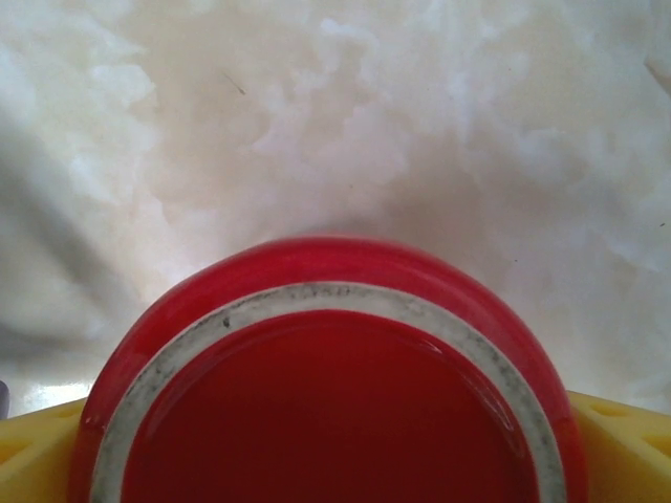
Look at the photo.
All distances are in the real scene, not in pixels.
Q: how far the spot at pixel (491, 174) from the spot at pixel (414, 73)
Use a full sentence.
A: A string stretched from the spot at pixel (491, 174) to the spot at pixel (414, 73) would measure 4.4 cm.
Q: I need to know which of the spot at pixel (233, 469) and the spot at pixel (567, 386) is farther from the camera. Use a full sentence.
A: Of the spot at pixel (233, 469) and the spot at pixel (567, 386), the camera is farther from the spot at pixel (567, 386).
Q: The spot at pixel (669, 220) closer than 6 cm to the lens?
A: No.
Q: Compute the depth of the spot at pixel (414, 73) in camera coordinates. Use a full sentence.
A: The distance from the camera to the spot at pixel (414, 73) is 14.3 cm.
